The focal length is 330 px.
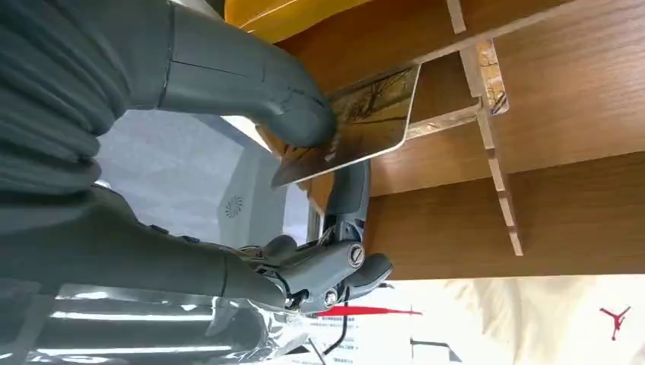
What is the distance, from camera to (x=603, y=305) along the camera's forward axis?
0.532 metres

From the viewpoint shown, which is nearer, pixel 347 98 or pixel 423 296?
pixel 347 98

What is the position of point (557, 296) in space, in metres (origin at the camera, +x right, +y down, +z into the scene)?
(0.396, 0.189, 0.549)

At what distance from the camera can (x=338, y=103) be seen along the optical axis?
143mm

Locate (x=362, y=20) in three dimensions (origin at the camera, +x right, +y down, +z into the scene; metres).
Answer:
(0.018, -0.075, 0.149)

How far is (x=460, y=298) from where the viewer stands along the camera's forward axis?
0.571m

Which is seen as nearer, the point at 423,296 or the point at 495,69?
the point at 495,69

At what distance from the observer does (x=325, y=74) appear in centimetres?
14.8

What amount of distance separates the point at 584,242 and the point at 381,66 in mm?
142

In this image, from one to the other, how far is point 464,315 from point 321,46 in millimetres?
558

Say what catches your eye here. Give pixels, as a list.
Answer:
- card [358,125]

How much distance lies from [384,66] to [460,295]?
54.8 cm

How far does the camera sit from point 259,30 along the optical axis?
0.139 metres

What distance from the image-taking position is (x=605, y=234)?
0.544ft

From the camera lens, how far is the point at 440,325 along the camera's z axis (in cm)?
57.7

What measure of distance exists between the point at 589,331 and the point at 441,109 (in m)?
0.614

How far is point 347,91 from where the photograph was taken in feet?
0.454

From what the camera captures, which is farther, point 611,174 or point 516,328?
point 516,328
